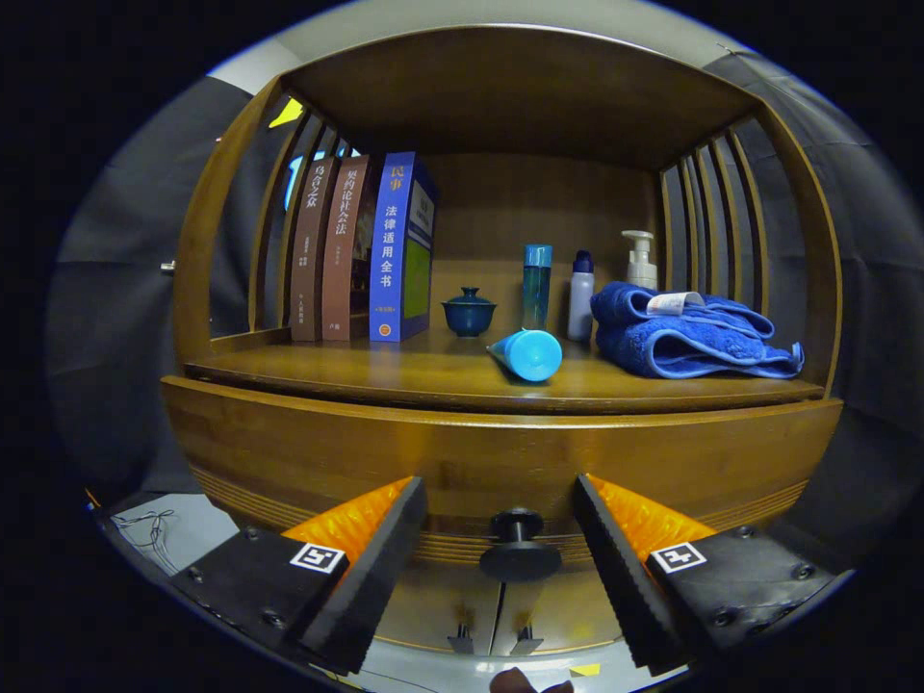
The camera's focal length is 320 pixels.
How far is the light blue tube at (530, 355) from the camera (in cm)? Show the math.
Real size ≈ 3.3 cm
Opposite edges: (508, 367), (557, 341)
Apparent size = sqrt((557 - 508)^2 + (367 - 341)^2) = 55 px
Distance from the camera = focal length * real size / apparent size = 320 * 3.3 / 55 = 19.2 cm
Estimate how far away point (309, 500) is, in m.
0.14
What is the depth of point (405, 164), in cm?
28.7
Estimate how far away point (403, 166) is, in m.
0.29
